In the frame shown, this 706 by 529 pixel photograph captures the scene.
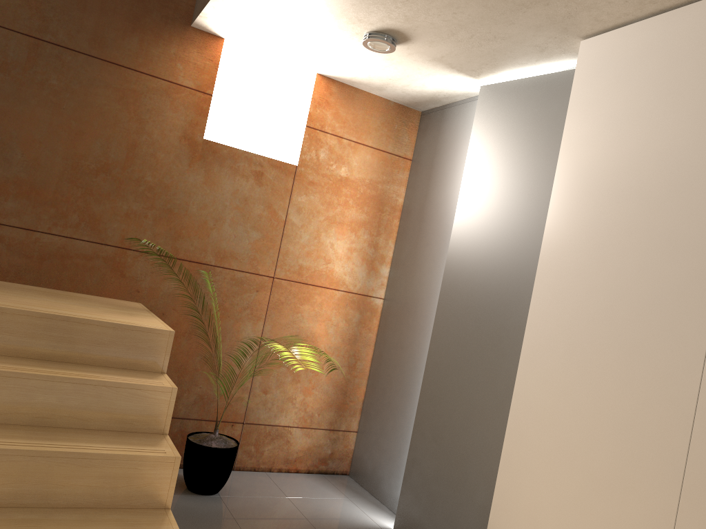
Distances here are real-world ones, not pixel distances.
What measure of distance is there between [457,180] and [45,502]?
2.68 meters

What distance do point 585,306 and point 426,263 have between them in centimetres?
149

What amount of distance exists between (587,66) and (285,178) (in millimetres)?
1870

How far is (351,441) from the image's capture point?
4116 mm

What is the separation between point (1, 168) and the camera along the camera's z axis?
3.10 metres

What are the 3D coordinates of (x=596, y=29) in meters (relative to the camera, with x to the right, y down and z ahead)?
(1.03, -0.99, 2.59)

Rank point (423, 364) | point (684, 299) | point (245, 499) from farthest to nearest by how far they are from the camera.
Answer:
point (423, 364)
point (245, 499)
point (684, 299)

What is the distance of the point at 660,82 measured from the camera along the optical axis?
2.28m

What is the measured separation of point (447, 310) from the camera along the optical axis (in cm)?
331

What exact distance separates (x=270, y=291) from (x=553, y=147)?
1849mm

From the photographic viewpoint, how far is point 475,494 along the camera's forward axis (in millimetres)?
2954

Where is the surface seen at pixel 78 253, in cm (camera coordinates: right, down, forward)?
(-147, -6, 329)

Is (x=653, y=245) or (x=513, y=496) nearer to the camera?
(x=653, y=245)

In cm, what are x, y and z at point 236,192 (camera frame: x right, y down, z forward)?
(-70, -43, 366)

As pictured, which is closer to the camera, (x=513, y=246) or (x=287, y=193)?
(x=513, y=246)

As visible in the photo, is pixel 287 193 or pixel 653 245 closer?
pixel 653 245

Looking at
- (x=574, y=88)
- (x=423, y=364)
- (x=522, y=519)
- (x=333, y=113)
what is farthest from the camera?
(x=333, y=113)

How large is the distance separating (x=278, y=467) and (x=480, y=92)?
259cm

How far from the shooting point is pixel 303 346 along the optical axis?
12.9ft

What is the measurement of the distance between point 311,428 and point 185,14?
2628 mm

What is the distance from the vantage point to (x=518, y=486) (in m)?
2.50

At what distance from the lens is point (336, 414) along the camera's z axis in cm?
405

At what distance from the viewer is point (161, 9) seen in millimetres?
3404
